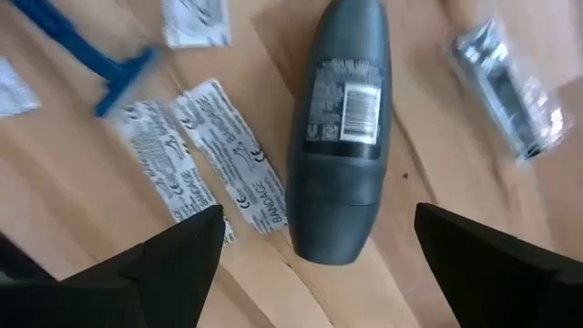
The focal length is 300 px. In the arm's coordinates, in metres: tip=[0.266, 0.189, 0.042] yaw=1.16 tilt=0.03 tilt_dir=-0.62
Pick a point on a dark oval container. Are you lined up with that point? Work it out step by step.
Dark oval container: pixel (339, 137)
Spot straight below the gripper: (322, 187)
Error right in the picture ≈ 0.007 m
Error up in the picture ≈ 0.022 m
Picture right, in the arm's axes = (cos(yaw), sin(yaw)) = (cos(1.16), sin(1.16)) = (0.399, 0.917)
Picture up, in the arm's axes = (-sin(yaw), cos(yaw)) = (-0.917, 0.399)
Move = error right × picture right + error up × picture up = 0.007 × (0.399, 0.917) + 0.022 × (-0.917, 0.399) = (-0.017, 0.015) m
Target = tip + move = (0.266, 0.189) + (-0.017, 0.015) = (0.249, 0.204) m
Length of the move = √((-0.017)² + 0.015²) = 0.023 m
Lined up (within 0.02 m)? 0.023 ≥ 0.02, so no
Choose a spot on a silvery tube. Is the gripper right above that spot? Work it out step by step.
Silvery tube: pixel (506, 87)
Spot straight below the gripper: (322, 187)
Error right in the picture ≈ 0.091 m
Error up in the picture ≈ 0.039 m
Picture right, in the arm's axes = (cos(yaw), sin(yaw)) = (cos(1.16), sin(1.16)) = (0.399, 0.917)
Picture up, in the arm's axes = (-sin(yaw), cos(yaw)) = (-0.917, 0.399)
Move = error right × picture right + error up × picture up = 0.091 × (0.399, 0.917) + 0.039 × (-0.917, 0.399) = (0.001, 0.099) m
Target = tip + move = (0.266, 0.189) + (0.001, 0.099) = (0.267, 0.288) m
Length of the move = √(0.001² + 0.099²) = 0.099 m
Lined up (within 0.02 m)? 0.099 ≥ 0.02, so no
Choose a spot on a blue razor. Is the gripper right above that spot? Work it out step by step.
Blue razor: pixel (96, 59)
Spot straight below the gripper: (322, 187)
Error right in the picture ≈ -0.095 m
Error up in the picture ≈ 0.052 m
Picture right, in the arm's axes = (cos(yaw), sin(yaw)) = (cos(1.16), sin(1.16)) = (0.399, 0.917)
Picture up, in the arm's axes = (-sin(yaw), cos(yaw)) = (-0.917, 0.399)
Move = error right × picture right + error up × picture up = -0.095 × (0.399, 0.917) + 0.052 × (-0.917, 0.399) = (-0.086, -0.066) m
Target = tip + move = (0.266, 0.189) + (-0.086, -0.066) = (0.180, 0.123) m
Length of the move = √((-0.086)² + (-0.066)²) = 0.108 m
Lined up (within 0.02 m)? 0.108 ≥ 0.02, so no
